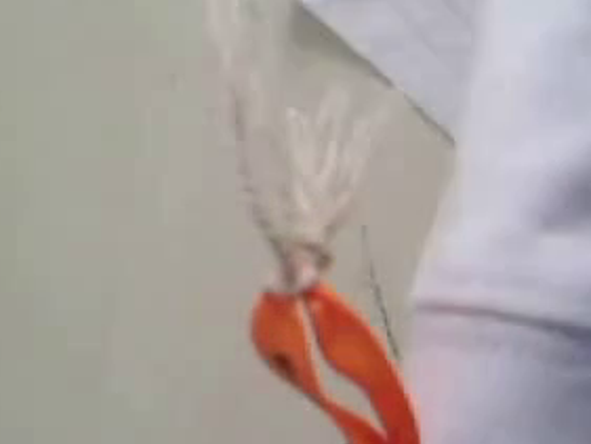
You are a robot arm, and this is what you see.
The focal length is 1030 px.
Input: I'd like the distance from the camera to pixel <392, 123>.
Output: Along the camera's viewing axis, pixel <392, 123> is 40.4 centimetres out.
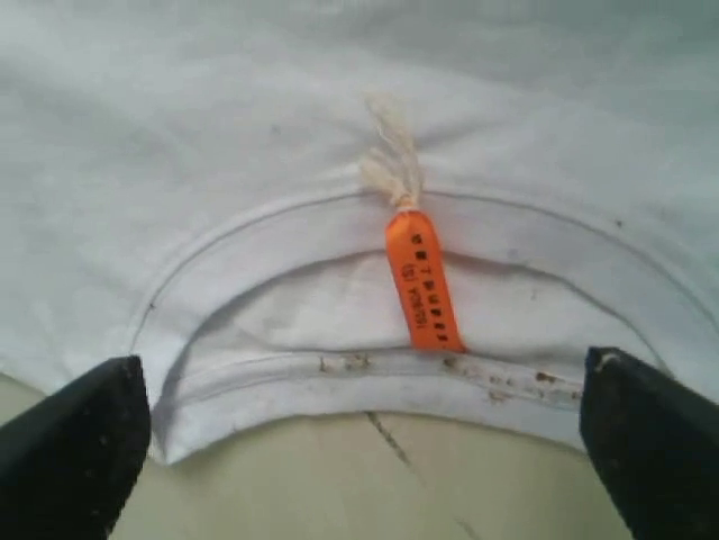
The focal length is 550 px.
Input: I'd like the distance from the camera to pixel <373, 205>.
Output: Along the camera's viewing axis, pixel <373, 205> is 15.0 centimetres out.
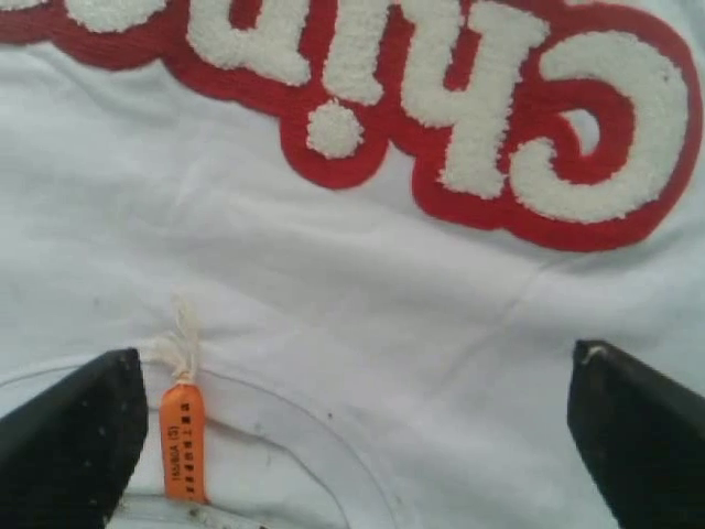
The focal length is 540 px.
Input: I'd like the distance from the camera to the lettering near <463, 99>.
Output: Along the camera's viewing axis, the lettering near <463, 99> is 18.9 centimetres out.
